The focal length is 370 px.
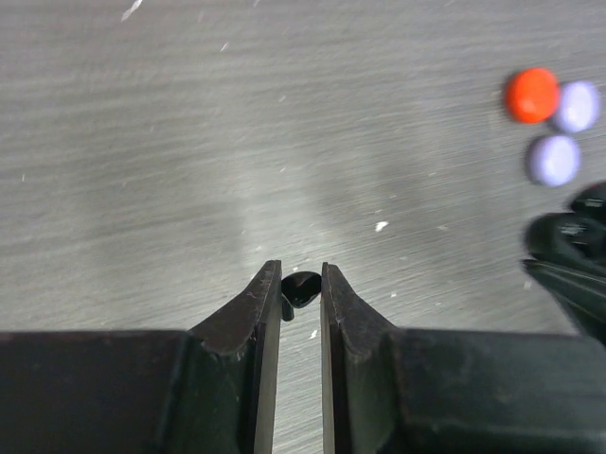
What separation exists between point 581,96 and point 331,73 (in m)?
0.25

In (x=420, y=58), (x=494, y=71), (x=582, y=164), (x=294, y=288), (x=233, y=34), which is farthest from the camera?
(x=582, y=164)

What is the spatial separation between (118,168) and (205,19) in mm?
120

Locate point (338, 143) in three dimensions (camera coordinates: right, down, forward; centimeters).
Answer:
(2.8, -6.8, 29.6)

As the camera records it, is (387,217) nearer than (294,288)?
No

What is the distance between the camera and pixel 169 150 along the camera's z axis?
0.26 metres

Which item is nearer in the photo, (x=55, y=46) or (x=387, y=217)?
(x=55, y=46)

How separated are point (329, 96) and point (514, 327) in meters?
0.29

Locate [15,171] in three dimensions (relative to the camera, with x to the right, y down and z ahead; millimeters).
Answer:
(-179, -35, 228)

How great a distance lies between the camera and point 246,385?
0.182 feet

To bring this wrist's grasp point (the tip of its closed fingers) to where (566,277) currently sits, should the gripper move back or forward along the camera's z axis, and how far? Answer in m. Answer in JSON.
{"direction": "forward", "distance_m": 0.027}

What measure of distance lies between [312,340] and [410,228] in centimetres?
12.7

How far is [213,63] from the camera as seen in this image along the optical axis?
0.26 m

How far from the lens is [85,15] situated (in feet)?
0.77

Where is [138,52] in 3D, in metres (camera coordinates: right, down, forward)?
(-0.110, -0.117, 0.245)

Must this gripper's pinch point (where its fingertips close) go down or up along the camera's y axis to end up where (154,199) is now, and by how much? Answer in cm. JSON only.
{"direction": "up", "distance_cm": 3.7}

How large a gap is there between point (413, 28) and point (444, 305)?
245 mm

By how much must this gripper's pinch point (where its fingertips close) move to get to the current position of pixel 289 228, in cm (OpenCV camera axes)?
(-0.9, -1.7, 13.9)

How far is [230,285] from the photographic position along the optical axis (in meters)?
0.28

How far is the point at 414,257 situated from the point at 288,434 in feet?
0.60

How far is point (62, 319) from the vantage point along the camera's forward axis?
0.798ft

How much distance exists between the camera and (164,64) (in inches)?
9.86

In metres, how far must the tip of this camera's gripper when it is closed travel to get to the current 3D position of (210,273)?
0.14

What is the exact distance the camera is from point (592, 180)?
0.39 meters

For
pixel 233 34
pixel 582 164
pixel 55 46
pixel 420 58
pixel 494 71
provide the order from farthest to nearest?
1. pixel 582 164
2. pixel 494 71
3. pixel 420 58
4. pixel 233 34
5. pixel 55 46

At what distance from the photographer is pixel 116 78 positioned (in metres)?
0.24
